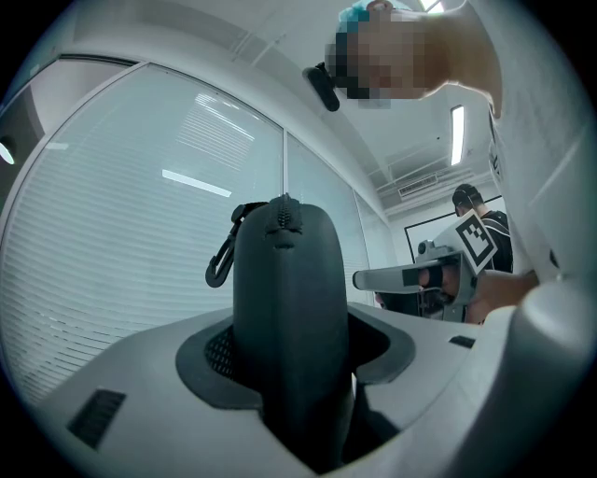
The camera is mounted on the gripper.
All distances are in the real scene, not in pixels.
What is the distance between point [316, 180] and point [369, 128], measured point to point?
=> About 1.75 meters
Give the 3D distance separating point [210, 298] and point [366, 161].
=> About 3.11 meters
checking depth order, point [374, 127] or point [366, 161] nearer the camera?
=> Point [374, 127]
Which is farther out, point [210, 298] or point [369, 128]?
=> Point [369, 128]
